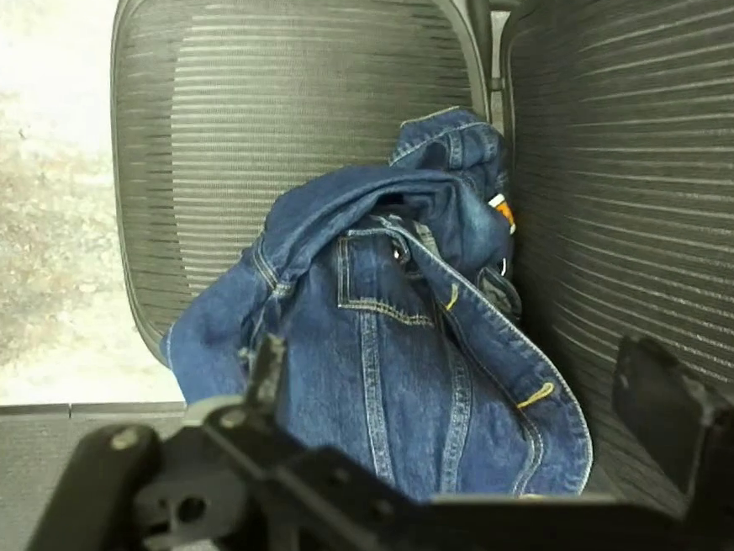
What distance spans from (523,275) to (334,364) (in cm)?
26.8

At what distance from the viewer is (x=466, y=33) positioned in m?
0.672

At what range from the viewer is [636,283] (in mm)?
475

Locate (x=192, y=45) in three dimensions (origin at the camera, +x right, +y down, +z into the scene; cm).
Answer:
(-19.7, -25.8, 68.4)

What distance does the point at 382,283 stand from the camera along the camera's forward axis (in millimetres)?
501

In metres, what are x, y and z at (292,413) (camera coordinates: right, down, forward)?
(-0.058, 0.106, 0.468)

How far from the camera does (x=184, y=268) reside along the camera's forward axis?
0.738 metres

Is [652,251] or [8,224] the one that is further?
[8,224]

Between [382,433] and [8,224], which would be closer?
[382,433]

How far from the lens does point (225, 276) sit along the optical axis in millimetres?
564

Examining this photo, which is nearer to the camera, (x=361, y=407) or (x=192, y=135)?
(x=361, y=407)

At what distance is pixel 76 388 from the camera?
1272 millimetres

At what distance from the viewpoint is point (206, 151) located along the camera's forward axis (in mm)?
707

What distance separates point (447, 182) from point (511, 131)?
174 millimetres

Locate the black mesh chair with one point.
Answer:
[312, 83]

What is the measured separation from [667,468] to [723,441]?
0.039 meters

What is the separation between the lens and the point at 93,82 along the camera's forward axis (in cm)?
112.7

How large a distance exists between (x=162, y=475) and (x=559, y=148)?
0.532 m

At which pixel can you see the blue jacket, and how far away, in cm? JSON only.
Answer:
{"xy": [408, 387], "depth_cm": 43.7}
